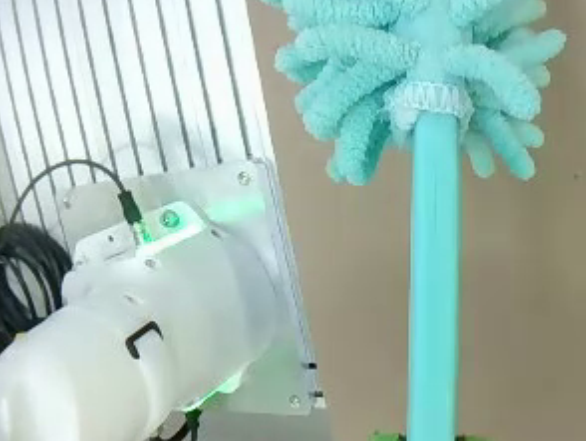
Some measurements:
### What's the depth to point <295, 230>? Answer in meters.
0.458

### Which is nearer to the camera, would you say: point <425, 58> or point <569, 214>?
point <425, 58>

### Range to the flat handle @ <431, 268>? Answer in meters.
0.137

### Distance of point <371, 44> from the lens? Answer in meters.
0.146

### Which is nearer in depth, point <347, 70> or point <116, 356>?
point <347, 70>

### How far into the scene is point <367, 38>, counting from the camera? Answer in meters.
0.146

